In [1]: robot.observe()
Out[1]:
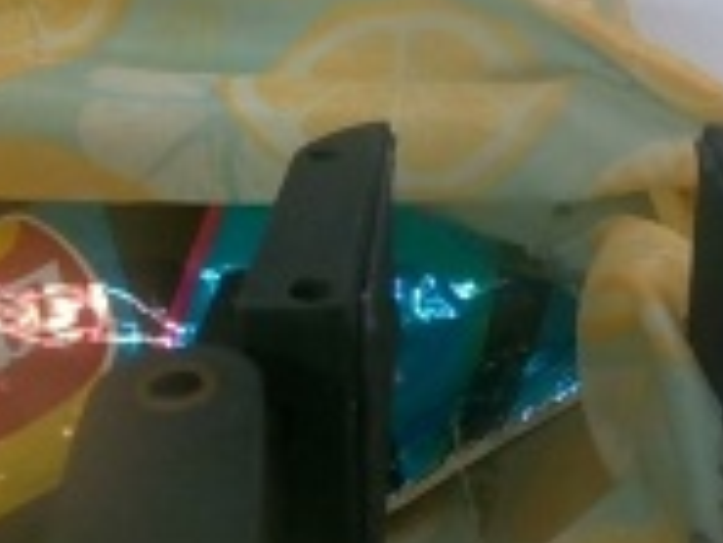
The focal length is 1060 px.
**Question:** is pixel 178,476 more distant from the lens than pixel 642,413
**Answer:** no

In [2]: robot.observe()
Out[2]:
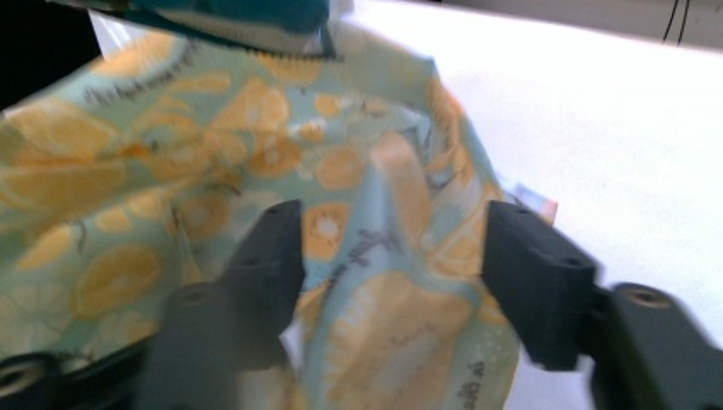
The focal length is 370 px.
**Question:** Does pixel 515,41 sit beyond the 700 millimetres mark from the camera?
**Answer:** no

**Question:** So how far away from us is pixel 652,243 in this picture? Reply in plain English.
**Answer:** Roughly 186 millimetres from the viewpoint.

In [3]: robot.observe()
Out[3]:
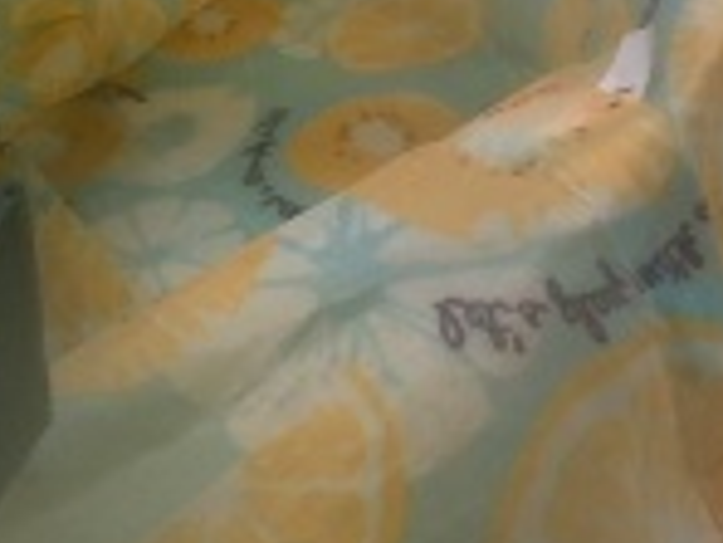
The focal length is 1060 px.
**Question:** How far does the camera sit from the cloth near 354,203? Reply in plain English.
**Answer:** It's roughly 116 millimetres from the lens.

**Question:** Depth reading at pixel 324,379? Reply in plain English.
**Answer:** Roughly 107 millimetres from the viewpoint.

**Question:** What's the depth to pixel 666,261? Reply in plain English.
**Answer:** Looks like 116 millimetres.

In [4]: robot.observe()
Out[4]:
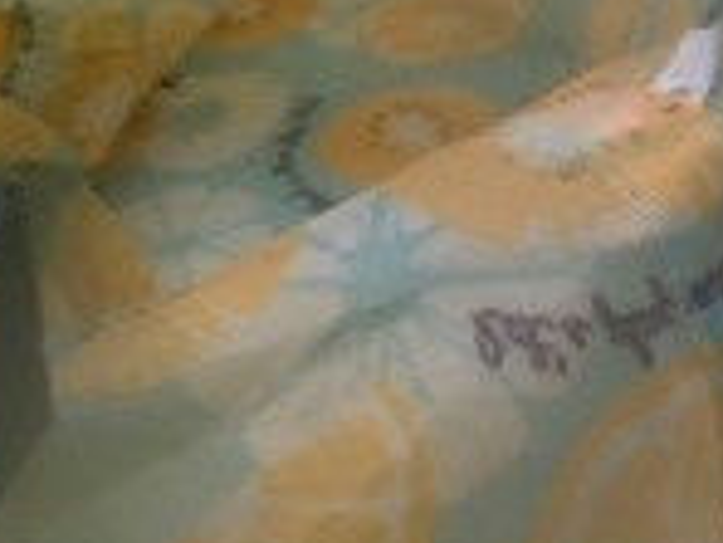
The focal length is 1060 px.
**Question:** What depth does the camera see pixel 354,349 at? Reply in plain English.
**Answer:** It's roughly 101 millimetres from the lens.

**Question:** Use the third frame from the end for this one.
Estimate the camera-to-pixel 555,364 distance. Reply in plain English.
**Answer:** It's about 77 millimetres away.

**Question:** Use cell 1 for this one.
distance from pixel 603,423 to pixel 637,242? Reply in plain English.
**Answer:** I get 26 millimetres.

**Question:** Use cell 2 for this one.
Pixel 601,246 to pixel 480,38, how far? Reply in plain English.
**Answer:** Somewhere around 286 millimetres.

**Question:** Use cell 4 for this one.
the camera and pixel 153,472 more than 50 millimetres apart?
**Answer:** yes

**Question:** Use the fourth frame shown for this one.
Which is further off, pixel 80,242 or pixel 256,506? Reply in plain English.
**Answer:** The farther one is pixel 80,242.

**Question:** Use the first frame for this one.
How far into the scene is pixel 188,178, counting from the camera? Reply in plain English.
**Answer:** It's 143 millimetres away.

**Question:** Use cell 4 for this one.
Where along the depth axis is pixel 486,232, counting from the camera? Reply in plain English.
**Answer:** The depth is 104 millimetres.

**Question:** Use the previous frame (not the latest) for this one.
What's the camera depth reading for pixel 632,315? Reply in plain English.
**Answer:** The camera is 113 millimetres from pixel 632,315.

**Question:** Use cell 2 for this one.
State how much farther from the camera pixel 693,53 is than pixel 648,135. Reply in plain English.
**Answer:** Approximately 63 millimetres.

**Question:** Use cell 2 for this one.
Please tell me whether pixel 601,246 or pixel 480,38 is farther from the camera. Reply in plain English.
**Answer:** That would be pixel 480,38.

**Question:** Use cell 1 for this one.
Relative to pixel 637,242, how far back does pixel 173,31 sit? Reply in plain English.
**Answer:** Pixel 173,31 sits 37 millimetres further back.

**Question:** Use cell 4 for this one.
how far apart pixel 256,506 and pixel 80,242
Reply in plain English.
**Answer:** Around 139 millimetres, point to point.

